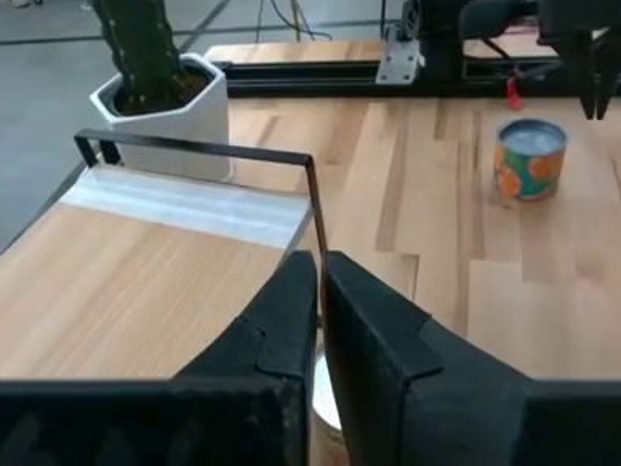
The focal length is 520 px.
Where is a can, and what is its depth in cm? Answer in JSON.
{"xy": [530, 138], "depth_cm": 49.8}
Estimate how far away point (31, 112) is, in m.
2.843
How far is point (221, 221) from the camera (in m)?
0.349
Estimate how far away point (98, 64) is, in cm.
319.5
